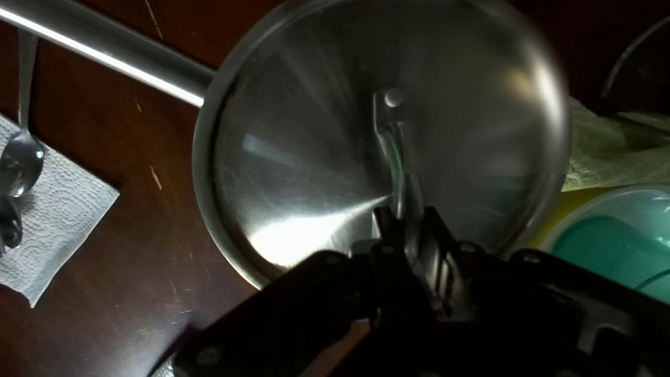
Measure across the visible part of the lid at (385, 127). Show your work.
True size ≈ 17.2 cm
Edges: (193, 155), (564, 101)
Apparent size = sqrt((564 - 193)^2 + (155 - 101)^2) = 375 px
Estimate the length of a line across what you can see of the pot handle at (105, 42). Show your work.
True size ≈ 2.1 cm
Edges: (97, 61), (115, 21)
Apparent size = sqrt((115 - 97)^2 + (61 - 21)^2) = 44 px
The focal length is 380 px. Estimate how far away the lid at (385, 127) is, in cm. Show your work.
Depth = focal length * true size / apparent size = 380 * 17.2 / 375 = 17.4 cm
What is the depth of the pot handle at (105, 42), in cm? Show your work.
Depth = focal length * true size / apparent size = 380 * 2.1 / 44 = 18.1 cm
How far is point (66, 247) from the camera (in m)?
0.330
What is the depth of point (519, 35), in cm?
16.6
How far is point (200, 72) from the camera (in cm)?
20.0
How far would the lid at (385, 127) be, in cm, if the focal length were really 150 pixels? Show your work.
Depth = focal length * true size / apparent size = 150 * 17.2 / 375 = 6.9 cm
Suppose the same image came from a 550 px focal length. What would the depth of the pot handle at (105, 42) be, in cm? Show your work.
Depth = focal length * true size / apparent size = 550 * 2.1 / 44 = 26.2 cm
